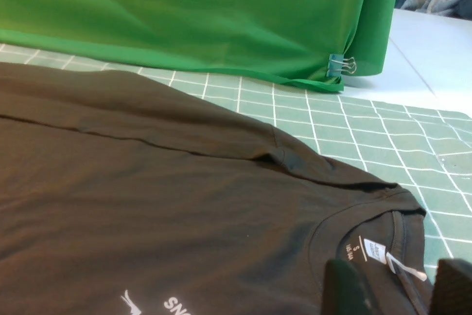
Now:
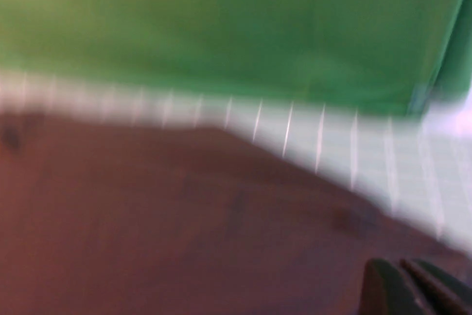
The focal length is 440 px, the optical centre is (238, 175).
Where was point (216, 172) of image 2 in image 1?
[119, 108]
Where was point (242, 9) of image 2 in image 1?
out of view
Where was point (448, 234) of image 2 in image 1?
[376, 168]
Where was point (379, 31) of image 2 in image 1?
out of view
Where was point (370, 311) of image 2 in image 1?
on the gripper
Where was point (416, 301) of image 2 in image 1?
on the gripper
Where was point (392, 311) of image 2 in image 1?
on the gripper
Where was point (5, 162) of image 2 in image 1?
out of view
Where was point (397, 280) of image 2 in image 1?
on the gripper
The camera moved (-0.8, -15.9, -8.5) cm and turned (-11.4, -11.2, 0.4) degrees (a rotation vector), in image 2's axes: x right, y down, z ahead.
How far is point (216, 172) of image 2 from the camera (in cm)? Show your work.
Match in image 1: (119, 108)
Lens distortion: small
Without the rotation = (119, 108) rotated by (11.4, 11.2, -0.4) degrees = (204, 19)
Disparity in y = 19 - 172 = -153 px
Pixels from centre = 19 - 175 = -156 px
Depth = (focal length * move down - pixels from centre * move ahead) / disparity = (440 * (-15.9) - (-156) * (-8.5)) / (-153) = (-6996 - 1326) / (-153) = -8322 / (-153) = 54.4 cm
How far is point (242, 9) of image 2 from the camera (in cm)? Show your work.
Match in image 1: out of view, so can't triangulate
Estimated depth ≈ 61.1 cm
